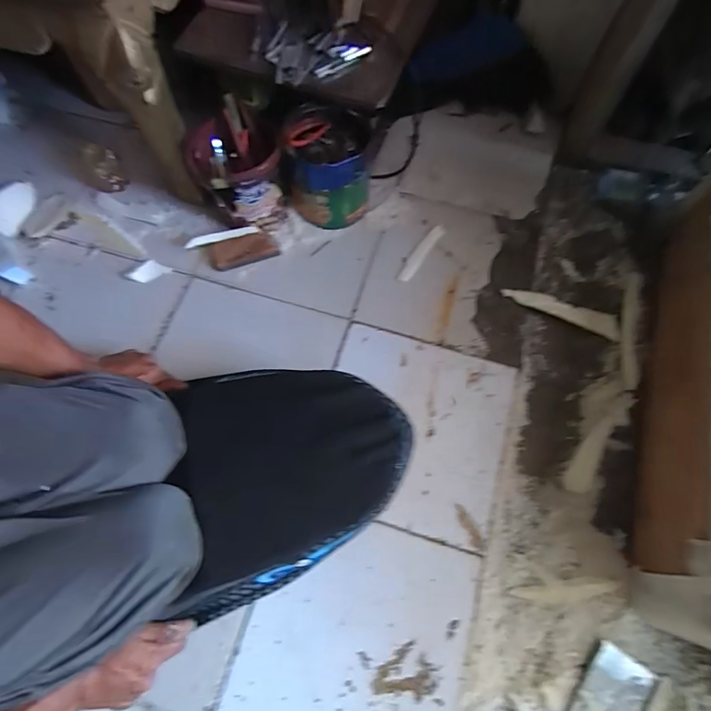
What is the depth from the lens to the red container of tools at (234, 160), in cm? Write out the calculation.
Opposite edges: (230, 92), (230, 226)
Physical size across the view ≈ 23.3 cm
Apparent size = 226 - 92 = 134 px
Focal length ≈ 420 px
Distance from the camera = focal length · physical size / apparent size = 420 · 23.3 / 134 = 73.0 cm
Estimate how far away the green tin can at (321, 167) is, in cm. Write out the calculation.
Opposite edges: (324, 106), (324, 229)
Physical size across the view ≈ 22.0 cm
Apparent size = 229 - 106 = 123 px
Distance from the camera = focal length · physical size / apparent size = 420 · 22.0 / 123 = 75.1 cm
